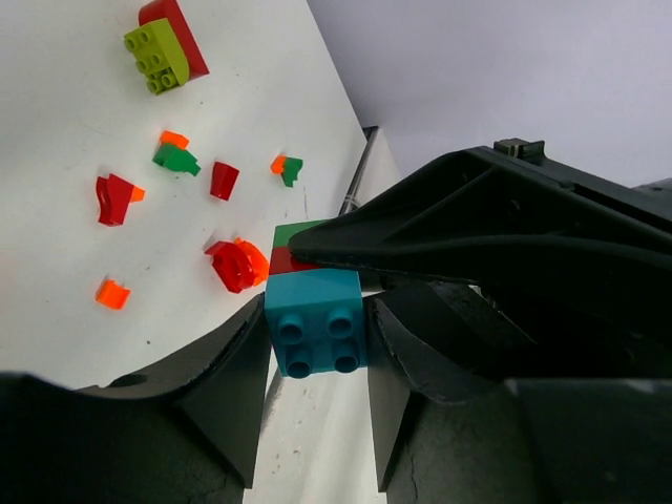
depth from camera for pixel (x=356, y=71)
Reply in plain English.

Seen from the camera, pixel (x=356, y=71) lies at a depth of 25.9 inches.

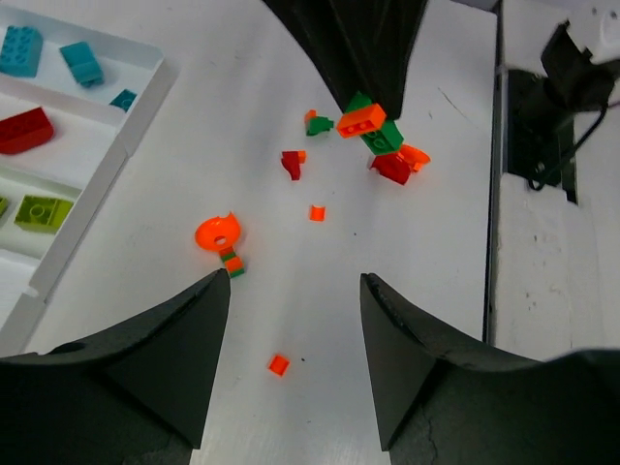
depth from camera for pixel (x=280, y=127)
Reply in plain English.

Seen from the camera, pixel (x=280, y=127) lies at a depth of 19.0 inches.

